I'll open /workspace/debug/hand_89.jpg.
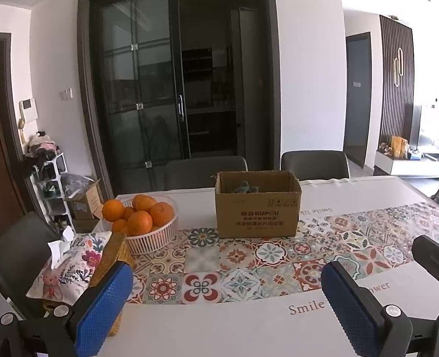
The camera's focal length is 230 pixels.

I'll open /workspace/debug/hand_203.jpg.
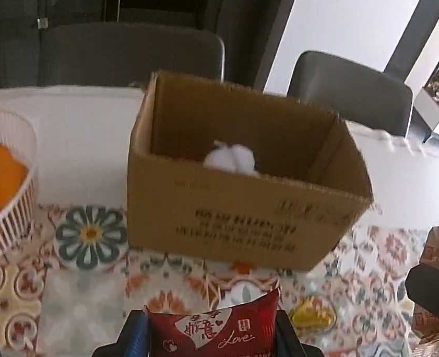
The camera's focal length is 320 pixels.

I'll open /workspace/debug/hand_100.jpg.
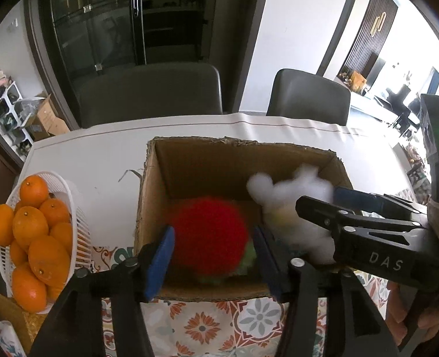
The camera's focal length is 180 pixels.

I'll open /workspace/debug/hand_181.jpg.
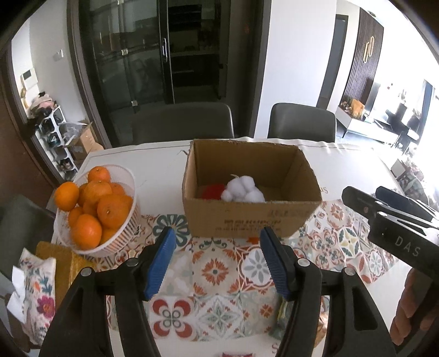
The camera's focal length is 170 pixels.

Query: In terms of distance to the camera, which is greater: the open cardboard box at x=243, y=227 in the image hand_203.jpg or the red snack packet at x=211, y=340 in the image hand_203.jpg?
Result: The open cardboard box.
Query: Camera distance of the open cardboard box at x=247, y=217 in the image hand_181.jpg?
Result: 0.28 m.
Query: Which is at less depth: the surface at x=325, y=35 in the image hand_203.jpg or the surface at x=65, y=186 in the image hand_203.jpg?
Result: The surface at x=65, y=186 in the image hand_203.jpg.
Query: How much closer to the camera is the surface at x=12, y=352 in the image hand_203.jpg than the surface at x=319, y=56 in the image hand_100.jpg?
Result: 0.75 m.
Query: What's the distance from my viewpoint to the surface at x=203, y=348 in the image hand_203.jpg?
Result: 0.10 m.
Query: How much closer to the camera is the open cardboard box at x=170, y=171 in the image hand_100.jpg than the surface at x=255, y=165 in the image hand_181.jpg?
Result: 0.16 m.
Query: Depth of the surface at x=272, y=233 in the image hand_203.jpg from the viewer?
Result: 0.33 m.
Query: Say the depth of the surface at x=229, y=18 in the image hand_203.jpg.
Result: 1.51 m.
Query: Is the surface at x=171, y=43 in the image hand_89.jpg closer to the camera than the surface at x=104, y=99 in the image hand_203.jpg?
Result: No.
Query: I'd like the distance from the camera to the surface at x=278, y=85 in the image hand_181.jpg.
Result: 1.16 m.
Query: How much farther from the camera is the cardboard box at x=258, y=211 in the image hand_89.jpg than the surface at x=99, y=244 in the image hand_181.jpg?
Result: 0.34 m.
